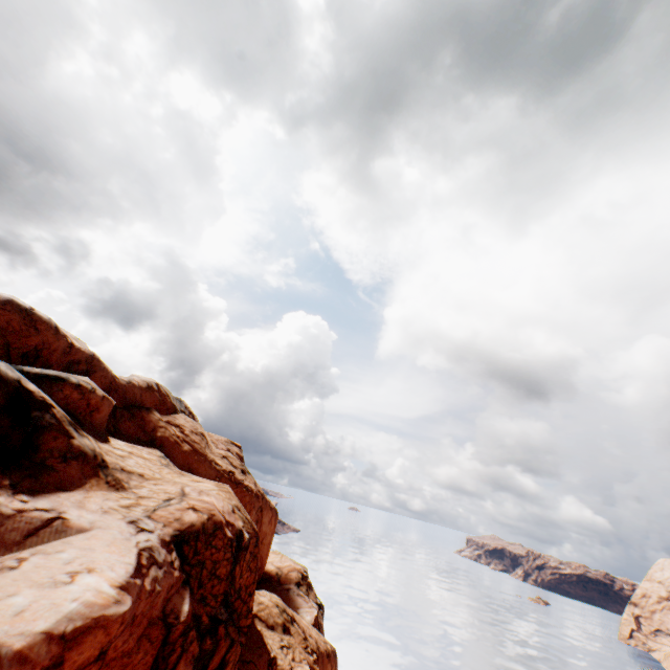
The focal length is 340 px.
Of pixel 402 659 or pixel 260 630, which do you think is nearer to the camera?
pixel 260 630

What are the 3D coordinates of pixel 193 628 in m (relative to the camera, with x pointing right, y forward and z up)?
(-5.70, 13.47, -11.81)

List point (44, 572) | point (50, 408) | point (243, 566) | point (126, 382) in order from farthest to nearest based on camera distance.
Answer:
point (126, 382)
point (243, 566)
point (50, 408)
point (44, 572)

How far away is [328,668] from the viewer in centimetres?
2625

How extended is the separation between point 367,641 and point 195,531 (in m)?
70.5

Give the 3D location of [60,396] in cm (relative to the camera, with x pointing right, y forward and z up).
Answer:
(-1566, 1909, -349)

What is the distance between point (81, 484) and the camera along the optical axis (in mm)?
15930

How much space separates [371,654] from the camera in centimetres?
5975

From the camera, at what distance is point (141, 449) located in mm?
24359

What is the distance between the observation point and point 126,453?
69.0 ft

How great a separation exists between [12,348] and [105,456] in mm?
9030

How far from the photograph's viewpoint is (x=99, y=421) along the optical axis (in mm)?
22609

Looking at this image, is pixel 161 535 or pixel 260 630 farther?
pixel 260 630

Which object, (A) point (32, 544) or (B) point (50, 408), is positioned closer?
(A) point (32, 544)

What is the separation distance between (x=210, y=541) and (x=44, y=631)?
26.0 ft

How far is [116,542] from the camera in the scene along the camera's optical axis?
524 inches

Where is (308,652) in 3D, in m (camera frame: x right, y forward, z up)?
(-1.85, 23.20, -22.01)

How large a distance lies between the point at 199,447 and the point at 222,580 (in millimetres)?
17388

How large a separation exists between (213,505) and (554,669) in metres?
99.3

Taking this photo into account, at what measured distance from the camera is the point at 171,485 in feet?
64.3

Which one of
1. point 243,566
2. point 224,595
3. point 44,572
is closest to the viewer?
point 44,572

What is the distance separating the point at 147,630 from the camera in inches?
476

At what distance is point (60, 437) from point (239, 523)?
10.4 meters
